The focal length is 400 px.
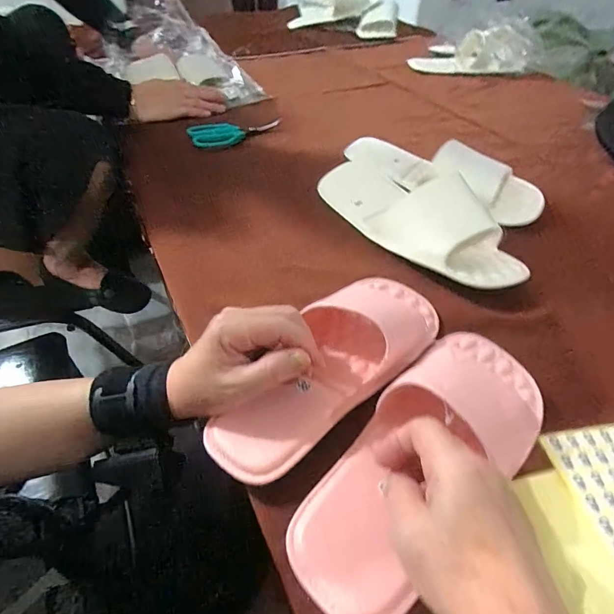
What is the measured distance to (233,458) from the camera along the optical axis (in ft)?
0.879

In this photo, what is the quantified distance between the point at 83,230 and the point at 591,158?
2.997 feet

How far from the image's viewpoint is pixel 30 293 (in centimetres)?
89.4

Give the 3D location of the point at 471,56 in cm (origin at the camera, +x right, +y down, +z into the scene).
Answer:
(37.6, -57.1, 92.5)

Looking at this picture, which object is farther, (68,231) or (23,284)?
(23,284)

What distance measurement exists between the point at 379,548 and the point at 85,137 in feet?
2.524

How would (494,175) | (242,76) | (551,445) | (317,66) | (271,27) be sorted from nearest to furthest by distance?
(551,445)
(494,175)
(242,76)
(317,66)
(271,27)

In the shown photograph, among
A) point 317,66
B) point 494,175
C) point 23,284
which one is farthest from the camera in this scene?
point 317,66

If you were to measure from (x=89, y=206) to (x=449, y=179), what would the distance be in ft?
2.099

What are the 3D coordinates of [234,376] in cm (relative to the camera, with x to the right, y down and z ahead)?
(-4.9, 4.8, 26.7)

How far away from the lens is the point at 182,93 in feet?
2.358

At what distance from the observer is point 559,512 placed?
26.5cm

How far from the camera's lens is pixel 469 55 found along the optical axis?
3.046ft

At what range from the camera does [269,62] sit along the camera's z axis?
0.952 m

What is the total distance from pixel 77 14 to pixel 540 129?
104.7 cm

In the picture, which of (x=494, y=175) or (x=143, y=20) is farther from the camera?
(x=143, y=20)

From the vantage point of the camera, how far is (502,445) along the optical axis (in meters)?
0.275

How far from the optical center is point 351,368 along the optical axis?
0.321 metres

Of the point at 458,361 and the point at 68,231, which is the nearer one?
the point at 458,361

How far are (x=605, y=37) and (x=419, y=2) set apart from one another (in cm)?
105.2

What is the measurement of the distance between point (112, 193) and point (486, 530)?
0.742 metres

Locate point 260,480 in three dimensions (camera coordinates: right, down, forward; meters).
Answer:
(-0.031, 0.114, 0.257)

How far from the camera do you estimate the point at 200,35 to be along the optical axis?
853mm
